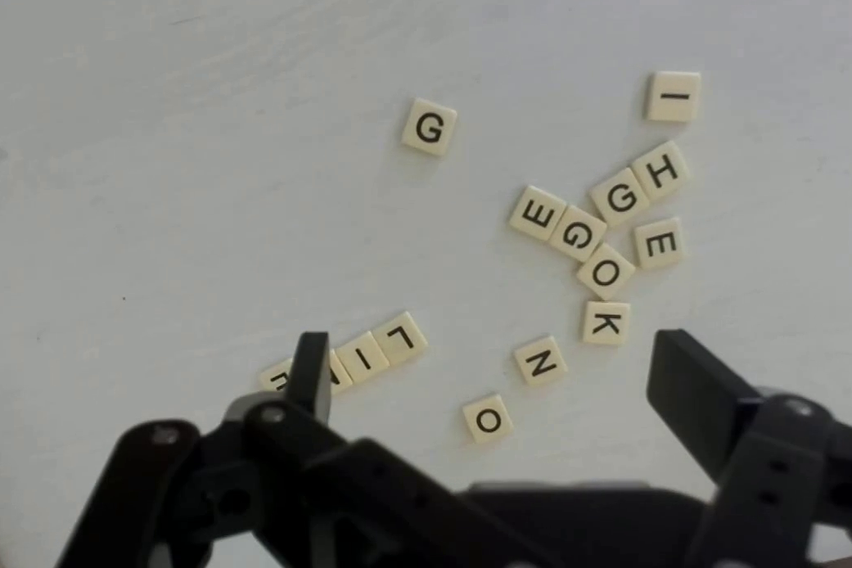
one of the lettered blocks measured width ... 19 mm
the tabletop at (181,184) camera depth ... 253 mm
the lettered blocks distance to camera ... 248 mm
